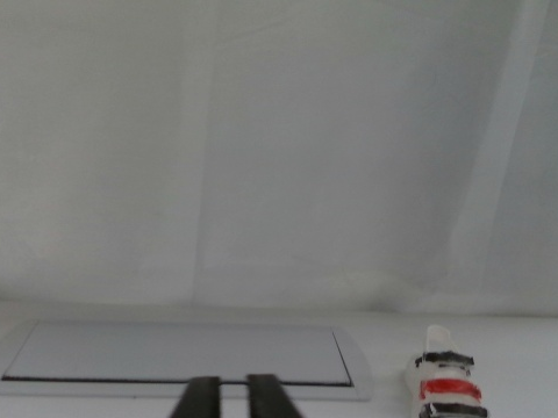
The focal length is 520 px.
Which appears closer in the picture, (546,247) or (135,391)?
(135,391)

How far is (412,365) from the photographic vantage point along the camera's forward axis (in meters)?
0.453

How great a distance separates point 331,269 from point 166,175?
20.9cm

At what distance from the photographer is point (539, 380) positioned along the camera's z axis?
1.597 feet

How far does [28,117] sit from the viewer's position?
1.651ft

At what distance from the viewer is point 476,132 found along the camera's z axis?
1.792 ft

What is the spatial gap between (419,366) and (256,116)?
27.3cm

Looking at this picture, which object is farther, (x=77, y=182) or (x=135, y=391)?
(x=77, y=182)

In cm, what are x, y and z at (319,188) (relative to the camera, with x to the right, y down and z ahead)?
(4.2, -2.1, 55.3)

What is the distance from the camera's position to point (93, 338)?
496mm

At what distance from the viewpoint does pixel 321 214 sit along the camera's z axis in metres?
0.564

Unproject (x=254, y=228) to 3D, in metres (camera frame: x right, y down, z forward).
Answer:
(-0.027, 0.021, 0.562)

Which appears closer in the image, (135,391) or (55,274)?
(135,391)

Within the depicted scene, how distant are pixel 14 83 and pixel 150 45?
13.4 cm

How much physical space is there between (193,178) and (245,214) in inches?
2.64

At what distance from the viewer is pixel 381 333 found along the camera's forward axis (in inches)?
21.52

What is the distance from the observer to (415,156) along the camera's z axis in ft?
1.805

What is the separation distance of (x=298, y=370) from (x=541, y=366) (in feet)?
0.765

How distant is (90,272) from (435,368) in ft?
1.193

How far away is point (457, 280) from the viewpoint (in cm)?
60.1

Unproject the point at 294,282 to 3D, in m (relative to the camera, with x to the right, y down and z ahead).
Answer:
(0.018, 0.083, 0.590)
